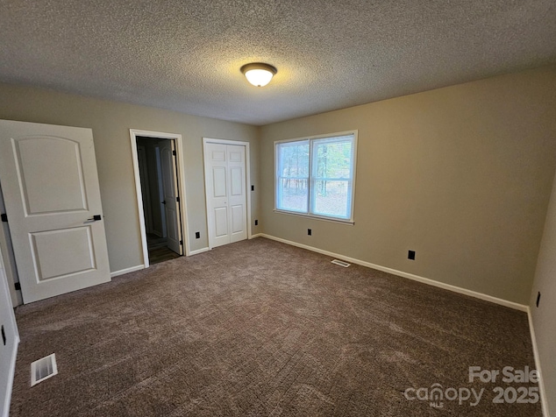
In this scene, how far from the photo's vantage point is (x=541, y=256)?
2.12 m

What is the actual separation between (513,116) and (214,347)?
11.9 ft

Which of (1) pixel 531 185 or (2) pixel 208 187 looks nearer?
(1) pixel 531 185

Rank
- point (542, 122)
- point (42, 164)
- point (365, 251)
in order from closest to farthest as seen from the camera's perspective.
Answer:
point (542, 122)
point (42, 164)
point (365, 251)

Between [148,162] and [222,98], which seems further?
[148,162]

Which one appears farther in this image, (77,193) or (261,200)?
(261,200)

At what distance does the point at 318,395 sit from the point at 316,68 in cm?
267

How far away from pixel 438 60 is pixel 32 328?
453 cm

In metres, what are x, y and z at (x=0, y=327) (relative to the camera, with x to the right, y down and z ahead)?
(-1.90, 0.81, 1.55)

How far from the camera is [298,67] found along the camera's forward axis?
213 centimetres

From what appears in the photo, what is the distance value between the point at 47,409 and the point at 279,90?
333cm

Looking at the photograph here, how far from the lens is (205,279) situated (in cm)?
315

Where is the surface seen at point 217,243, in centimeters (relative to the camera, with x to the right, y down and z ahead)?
(-120, 70, 451)

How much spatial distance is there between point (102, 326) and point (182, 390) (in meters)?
1.24

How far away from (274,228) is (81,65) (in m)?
3.79

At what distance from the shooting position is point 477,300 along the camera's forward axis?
257 cm

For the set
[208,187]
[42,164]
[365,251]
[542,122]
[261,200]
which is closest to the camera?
[542,122]

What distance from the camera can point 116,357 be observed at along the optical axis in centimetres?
182

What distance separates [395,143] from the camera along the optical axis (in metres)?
3.04

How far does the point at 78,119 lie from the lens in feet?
9.28

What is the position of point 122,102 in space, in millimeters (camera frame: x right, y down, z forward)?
(-2148, -1471, 3099)

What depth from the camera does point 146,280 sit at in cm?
313

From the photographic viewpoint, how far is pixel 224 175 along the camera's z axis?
4463 mm
